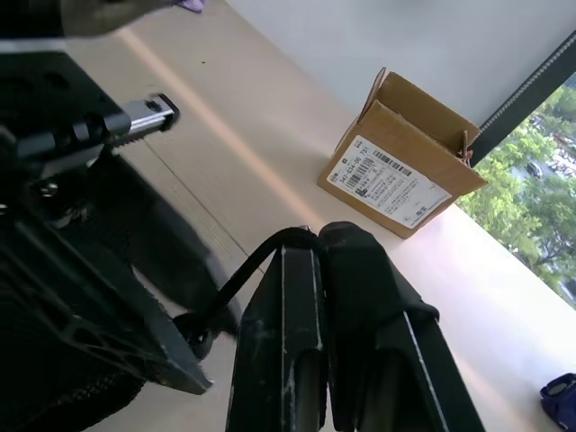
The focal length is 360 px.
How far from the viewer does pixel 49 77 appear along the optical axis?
10.1cm

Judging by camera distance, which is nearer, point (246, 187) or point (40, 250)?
point (40, 250)

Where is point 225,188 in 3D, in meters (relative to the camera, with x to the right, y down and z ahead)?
(-0.058, -0.026, 0.360)

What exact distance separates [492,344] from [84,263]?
1.350 ft

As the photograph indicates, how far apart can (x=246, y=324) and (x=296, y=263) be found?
16mm

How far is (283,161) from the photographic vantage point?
1.431ft

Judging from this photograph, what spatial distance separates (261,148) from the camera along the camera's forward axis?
0.432 meters

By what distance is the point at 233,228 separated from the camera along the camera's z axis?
13.02 inches

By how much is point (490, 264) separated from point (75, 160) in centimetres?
51.4

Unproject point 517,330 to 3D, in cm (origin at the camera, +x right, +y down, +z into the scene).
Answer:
(27.0, 13.4, 40.5)

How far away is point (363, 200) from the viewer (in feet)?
1.371

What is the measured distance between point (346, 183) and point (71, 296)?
0.353 metres

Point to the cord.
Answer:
(237, 277)

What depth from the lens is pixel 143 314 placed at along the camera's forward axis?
92 millimetres

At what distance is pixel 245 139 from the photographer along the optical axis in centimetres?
43.0

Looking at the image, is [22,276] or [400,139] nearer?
[22,276]

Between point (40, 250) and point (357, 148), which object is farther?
point (357, 148)

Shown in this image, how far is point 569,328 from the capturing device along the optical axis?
45.0cm
